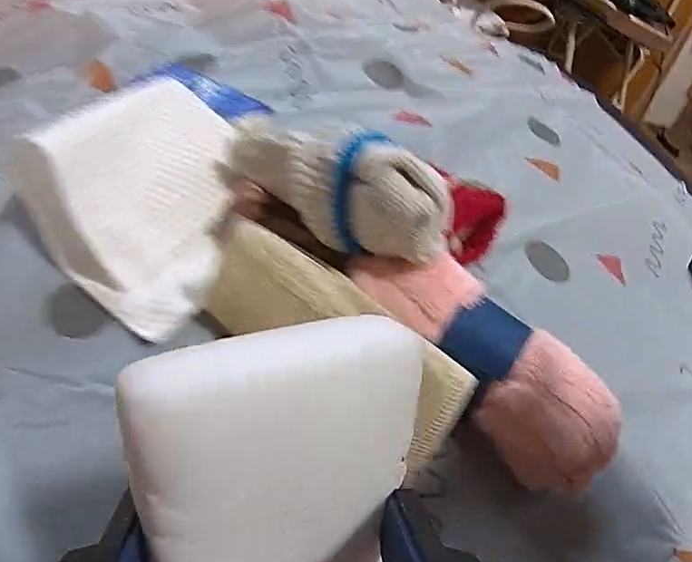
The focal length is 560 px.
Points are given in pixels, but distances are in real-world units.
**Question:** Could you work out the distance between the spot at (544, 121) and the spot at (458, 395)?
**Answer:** 34.0 centimeters

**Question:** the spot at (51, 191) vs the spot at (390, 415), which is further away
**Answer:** the spot at (51, 191)

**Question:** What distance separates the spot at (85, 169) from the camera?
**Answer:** 20.3 centimeters

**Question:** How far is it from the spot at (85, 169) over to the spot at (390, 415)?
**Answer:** 16.6 centimeters

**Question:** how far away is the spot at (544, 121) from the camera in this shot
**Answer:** 44.6 centimeters

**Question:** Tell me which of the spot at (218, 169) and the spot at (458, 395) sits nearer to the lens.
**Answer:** the spot at (458, 395)

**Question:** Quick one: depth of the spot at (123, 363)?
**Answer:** 19.5 centimeters

